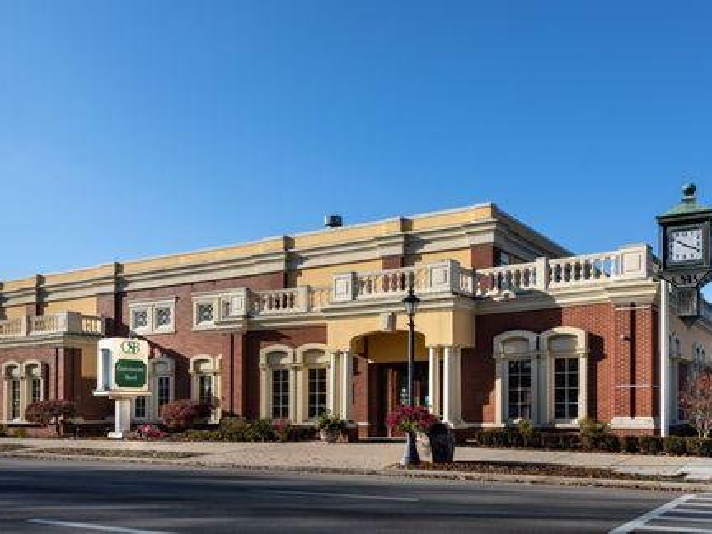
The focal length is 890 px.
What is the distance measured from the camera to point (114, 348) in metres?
33.3

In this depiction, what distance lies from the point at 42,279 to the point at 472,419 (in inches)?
1024

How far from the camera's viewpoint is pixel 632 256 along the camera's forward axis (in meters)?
24.0

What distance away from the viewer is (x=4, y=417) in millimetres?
39057

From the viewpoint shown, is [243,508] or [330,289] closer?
[243,508]

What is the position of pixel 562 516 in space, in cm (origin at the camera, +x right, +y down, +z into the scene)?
(277, 335, 1208)

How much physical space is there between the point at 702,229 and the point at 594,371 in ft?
15.5

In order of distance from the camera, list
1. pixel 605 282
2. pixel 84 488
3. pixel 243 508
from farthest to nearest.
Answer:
pixel 605 282 → pixel 84 488 → pixel 243 508

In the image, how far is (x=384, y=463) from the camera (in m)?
21.2

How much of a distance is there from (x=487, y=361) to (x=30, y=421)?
20156 mm

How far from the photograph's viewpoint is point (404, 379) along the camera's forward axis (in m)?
28.8

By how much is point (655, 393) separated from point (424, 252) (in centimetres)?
1043

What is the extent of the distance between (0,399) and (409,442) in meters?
25.6

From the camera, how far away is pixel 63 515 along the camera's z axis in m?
11.8

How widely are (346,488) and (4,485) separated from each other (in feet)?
20.8

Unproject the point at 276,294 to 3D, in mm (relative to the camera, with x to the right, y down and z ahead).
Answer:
(-2865, 975, 31748)

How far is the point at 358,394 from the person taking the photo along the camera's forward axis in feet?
94.6

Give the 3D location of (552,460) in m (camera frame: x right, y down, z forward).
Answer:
(4.61, 4.54, 21.05)

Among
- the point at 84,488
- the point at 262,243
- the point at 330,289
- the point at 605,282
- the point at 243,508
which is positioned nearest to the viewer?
the point at 243,508

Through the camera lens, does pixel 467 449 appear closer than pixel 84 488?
No

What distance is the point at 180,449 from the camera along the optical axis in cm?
2732

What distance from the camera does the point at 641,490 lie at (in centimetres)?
1645
